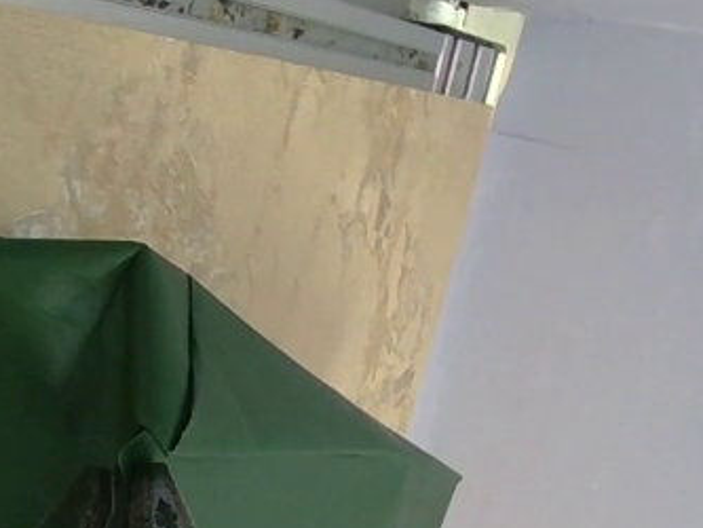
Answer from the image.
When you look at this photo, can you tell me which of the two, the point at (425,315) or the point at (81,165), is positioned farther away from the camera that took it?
the point at (425,315)
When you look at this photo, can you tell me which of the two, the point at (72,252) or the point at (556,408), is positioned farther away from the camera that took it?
the point at (556,408)
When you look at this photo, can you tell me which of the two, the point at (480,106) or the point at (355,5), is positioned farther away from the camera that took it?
the point at (480,106)
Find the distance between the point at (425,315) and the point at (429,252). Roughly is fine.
4 cm
